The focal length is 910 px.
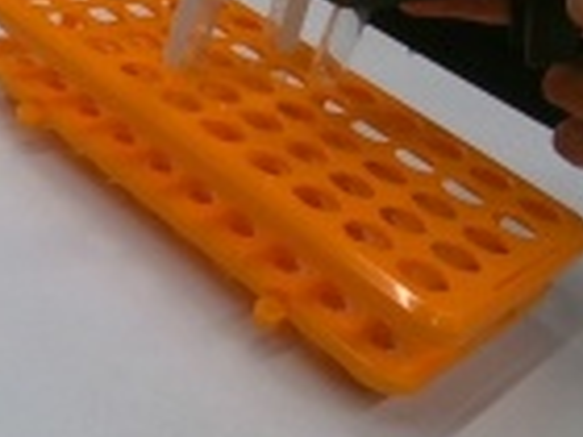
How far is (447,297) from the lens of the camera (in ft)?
0.96

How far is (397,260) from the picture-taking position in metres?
0.30

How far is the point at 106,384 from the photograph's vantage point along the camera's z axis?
0.28 metres

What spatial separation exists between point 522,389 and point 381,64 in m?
0.27

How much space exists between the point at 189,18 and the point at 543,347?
0.19m

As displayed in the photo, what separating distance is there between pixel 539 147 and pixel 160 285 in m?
0.29

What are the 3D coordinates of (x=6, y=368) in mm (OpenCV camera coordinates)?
(-88, 46, 266)

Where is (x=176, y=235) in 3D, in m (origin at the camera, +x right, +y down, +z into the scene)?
(-0.046, 0.007, 0.355)

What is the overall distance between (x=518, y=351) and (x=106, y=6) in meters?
0.23

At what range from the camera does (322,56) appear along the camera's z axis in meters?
0.40

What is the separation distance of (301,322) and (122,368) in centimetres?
6.3

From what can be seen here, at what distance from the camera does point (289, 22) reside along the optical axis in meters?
0.41

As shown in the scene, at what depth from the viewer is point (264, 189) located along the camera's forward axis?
308 mm

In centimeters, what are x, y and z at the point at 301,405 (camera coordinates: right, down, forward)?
(0.3, 6.2, 30.1)

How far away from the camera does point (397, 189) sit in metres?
0.34

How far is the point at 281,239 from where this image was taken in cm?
30.7

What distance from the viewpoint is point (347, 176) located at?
338 mm
